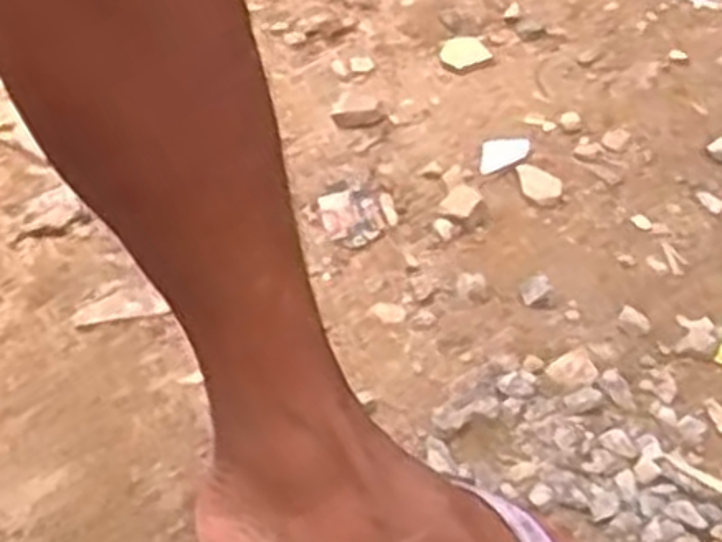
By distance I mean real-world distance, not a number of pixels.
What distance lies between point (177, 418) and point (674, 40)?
643 mm

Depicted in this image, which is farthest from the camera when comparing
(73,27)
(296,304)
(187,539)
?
(187,539)

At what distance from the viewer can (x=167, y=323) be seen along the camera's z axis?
0.81 meters

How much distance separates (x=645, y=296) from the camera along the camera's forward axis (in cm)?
82.3

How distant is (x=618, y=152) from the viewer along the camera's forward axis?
3.150ft

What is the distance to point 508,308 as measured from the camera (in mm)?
818

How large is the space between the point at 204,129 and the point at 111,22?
5.7cm

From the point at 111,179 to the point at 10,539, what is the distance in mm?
266

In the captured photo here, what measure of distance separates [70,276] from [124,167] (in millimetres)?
380

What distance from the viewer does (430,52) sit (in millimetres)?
1082

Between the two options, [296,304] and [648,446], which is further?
[648,446]

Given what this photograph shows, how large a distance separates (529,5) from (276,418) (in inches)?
27.89

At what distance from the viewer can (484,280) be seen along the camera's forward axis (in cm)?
83.9

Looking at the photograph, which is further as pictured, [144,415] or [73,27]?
[144,415]

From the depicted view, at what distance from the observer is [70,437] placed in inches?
28.60

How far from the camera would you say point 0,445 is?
2.375 feet

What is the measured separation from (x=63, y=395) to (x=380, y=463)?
26.1 centimetres

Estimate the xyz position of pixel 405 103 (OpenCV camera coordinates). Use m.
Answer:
(0.041, -0.155, 1.025)

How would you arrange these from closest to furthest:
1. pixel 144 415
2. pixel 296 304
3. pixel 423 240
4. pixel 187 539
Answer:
pixel 296 304 → pixel 187 539 → pixel 144 415 → pixel 423 240

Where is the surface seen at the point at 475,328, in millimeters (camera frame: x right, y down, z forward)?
(82, 41, 804)

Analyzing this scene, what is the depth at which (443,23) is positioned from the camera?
43.93 inches

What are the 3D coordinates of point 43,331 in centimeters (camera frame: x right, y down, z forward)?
(-21.3, 3.9, 79.8)

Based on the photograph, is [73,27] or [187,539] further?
[187,539]
